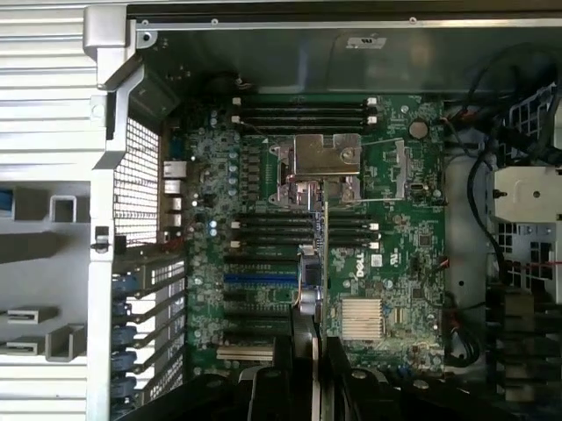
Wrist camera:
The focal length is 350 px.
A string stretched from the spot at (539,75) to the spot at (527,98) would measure 32 mm.
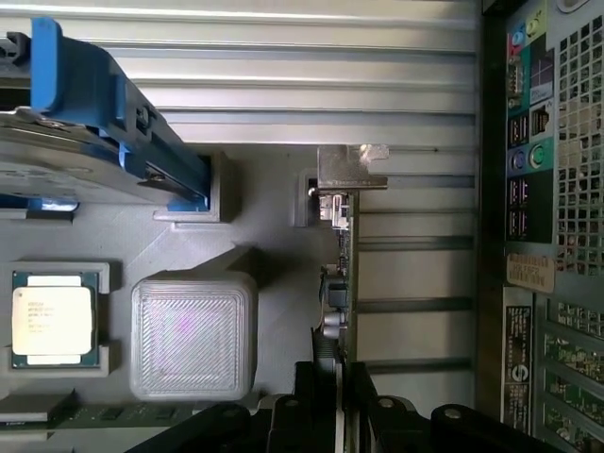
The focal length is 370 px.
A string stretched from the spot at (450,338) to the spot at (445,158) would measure 117 mm.
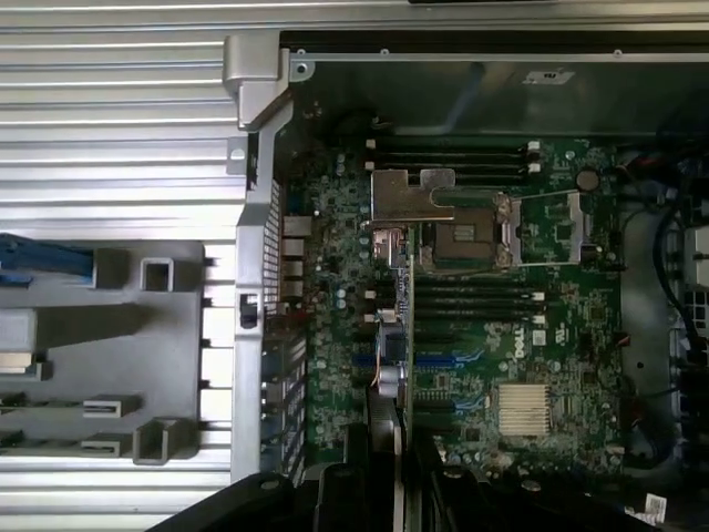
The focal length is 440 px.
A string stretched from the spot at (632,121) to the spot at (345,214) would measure 255 mm.
